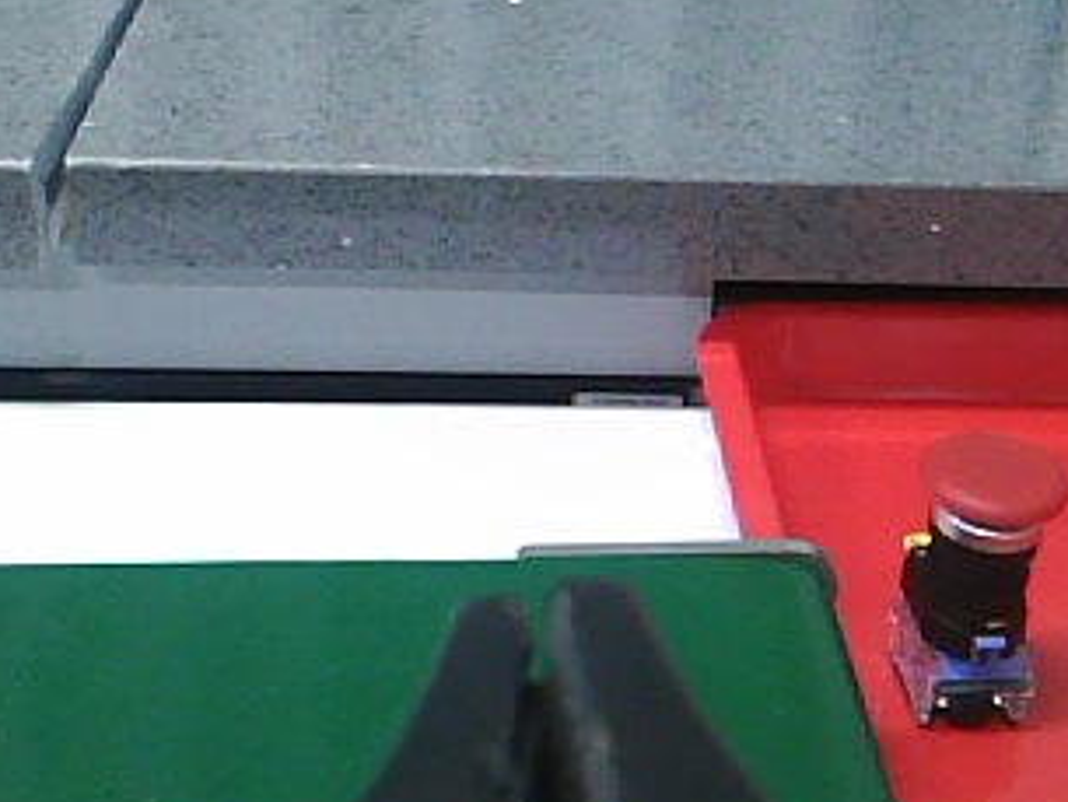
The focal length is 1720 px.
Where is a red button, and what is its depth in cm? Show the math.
Pixel: (1006, 485)
Edge pixels: (927, 457), (1063, 503)
Size in the image = √((1063 - 927)² + (503 - 457)²) = 144 px
True size ≈ 3.6 cm
Distance from the camera = focal length · true size / size in the image = 1720 · 3.6 / 144 = 43.0 cm
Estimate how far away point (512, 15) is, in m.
0.693
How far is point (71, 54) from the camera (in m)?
0.634
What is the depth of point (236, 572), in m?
0.419
